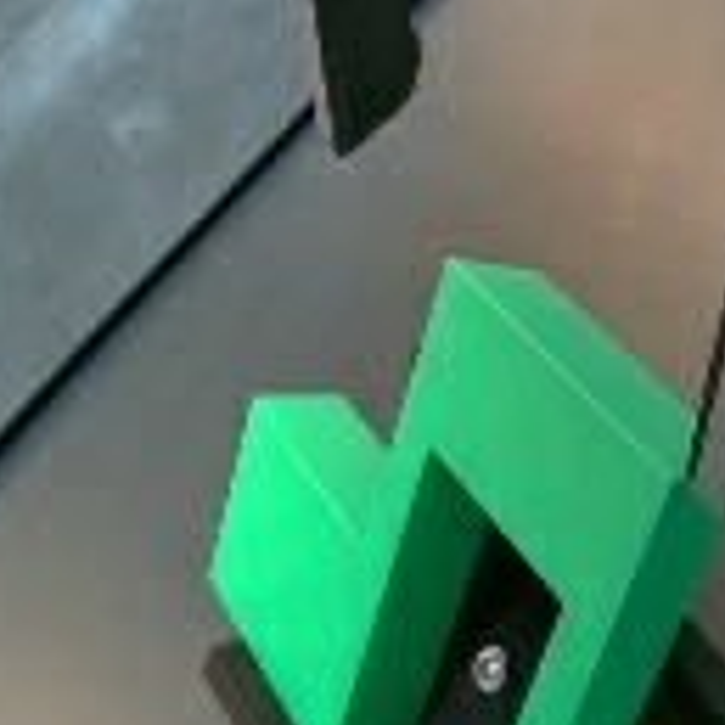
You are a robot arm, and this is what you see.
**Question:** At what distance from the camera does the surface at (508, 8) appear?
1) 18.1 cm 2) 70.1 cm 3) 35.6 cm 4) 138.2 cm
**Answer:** 3) 35.6 cm

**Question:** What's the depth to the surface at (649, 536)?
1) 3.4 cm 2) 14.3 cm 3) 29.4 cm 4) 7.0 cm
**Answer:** 2) 14.3 cm

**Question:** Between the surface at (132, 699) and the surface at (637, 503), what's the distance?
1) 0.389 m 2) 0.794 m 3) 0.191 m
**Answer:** 3) 0.191 m

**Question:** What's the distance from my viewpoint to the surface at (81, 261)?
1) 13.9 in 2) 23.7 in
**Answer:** 1) 13.9 in

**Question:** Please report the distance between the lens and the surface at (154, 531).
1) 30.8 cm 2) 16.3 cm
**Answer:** 1) 30.8 cm

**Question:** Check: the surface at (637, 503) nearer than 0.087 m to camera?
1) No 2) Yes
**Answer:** 1) No

